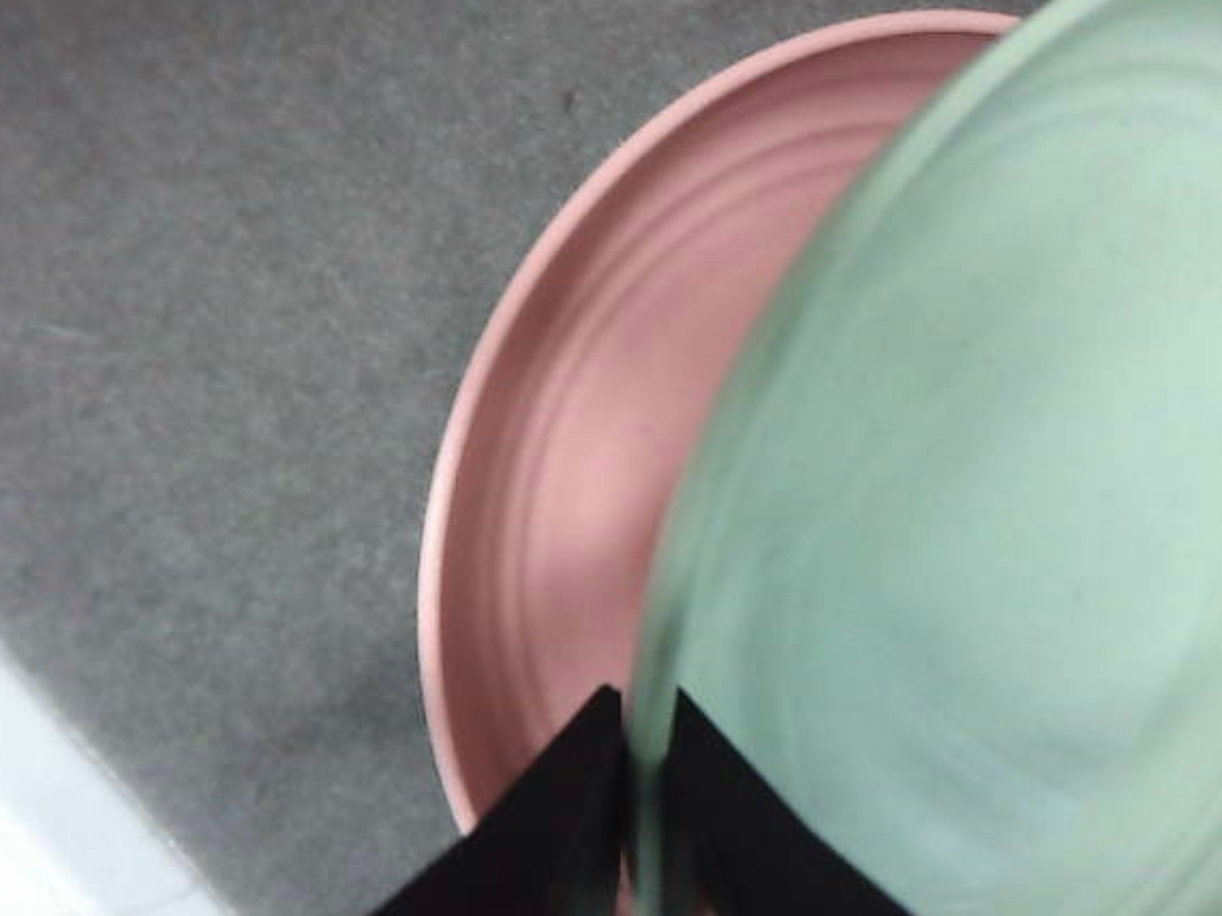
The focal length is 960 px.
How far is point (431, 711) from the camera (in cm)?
17.3
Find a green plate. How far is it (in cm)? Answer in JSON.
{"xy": [976, 585], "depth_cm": 14.5}
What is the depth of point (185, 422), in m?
0.18
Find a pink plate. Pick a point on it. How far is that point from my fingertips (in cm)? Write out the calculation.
Where the fingertips would meet: at (643, 718), depth ~ 12.3 cm
Pink plate: at (621, 319), depth ~ 18.2 cm
Ahead = object depth - fingertip depth = 18.2 - 12.3 = 5.9 cm
Right of the fingertips ~ -0.4 cm
Down from the fingertips ~ -6.1 cm
Total distance = sqrt(ahead**2 + right**2 + down**2) = sqrt(5.9**2 + (-0.4)**2 + (-6.1)**2) = 8.5 cm
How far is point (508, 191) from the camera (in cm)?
18.7
